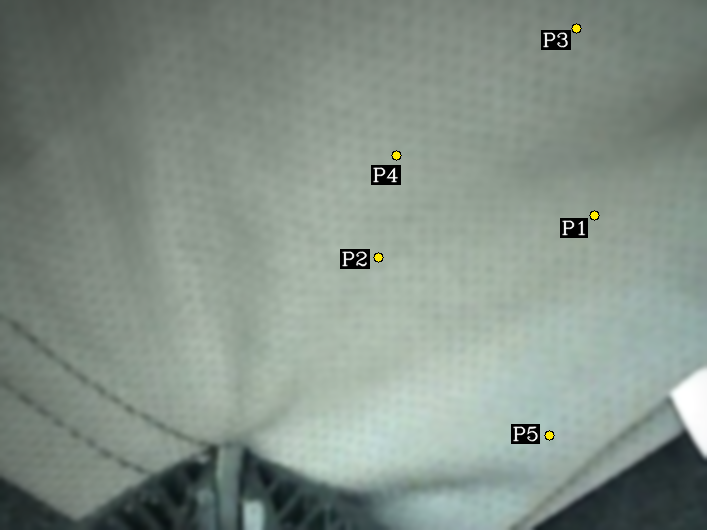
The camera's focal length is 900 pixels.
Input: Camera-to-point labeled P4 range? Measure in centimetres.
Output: 13.5
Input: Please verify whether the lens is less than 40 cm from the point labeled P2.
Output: Yes.
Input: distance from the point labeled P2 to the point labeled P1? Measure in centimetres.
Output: 3.4
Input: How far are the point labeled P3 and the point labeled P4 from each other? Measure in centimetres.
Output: 3.0
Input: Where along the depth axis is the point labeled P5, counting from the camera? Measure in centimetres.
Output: 14.6
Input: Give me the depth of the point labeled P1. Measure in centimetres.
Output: 14.2
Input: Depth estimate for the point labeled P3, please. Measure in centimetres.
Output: 13.0
